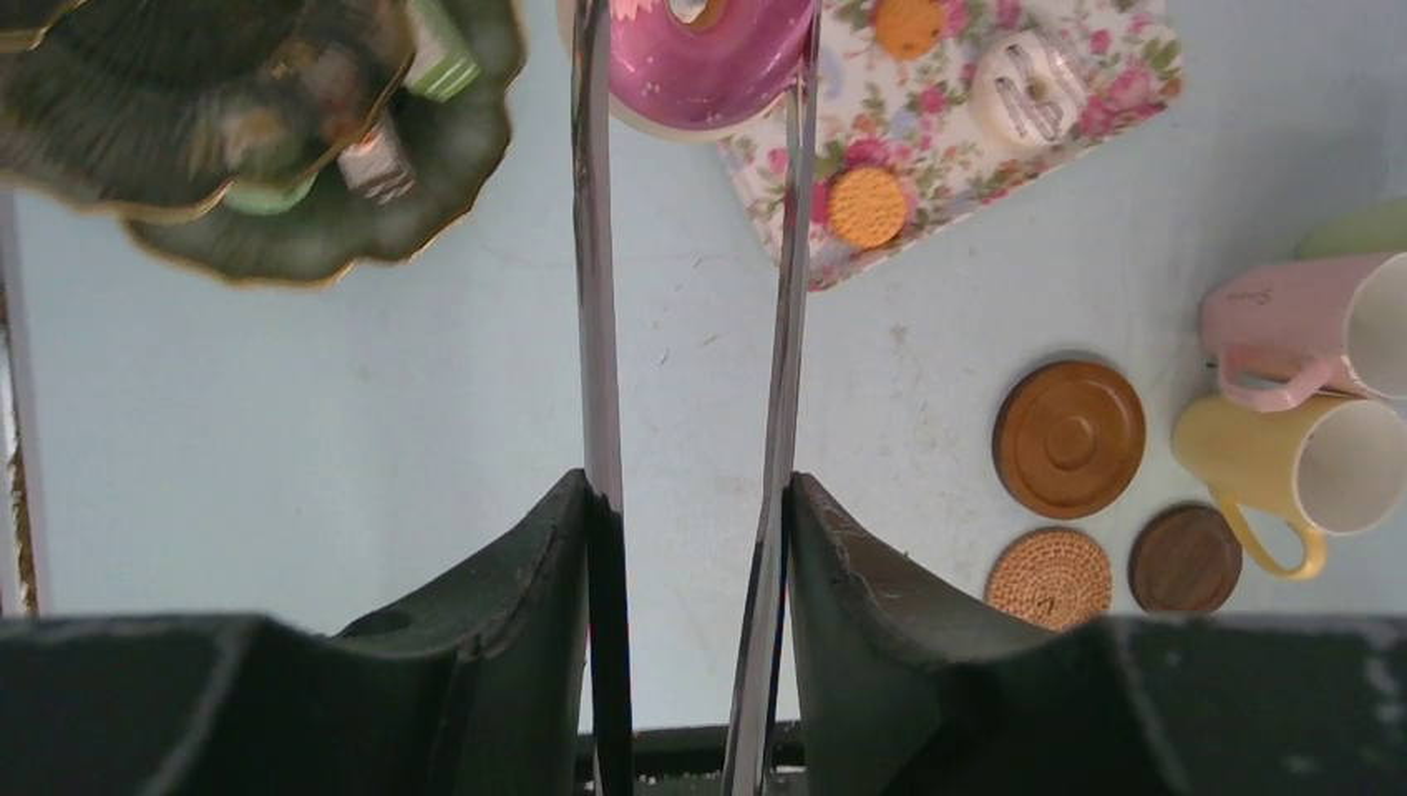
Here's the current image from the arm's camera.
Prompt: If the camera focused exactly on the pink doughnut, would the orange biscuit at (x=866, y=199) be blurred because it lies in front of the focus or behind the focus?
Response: behind the focus

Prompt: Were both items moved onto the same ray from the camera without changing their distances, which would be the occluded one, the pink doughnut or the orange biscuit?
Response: the orange biscuit

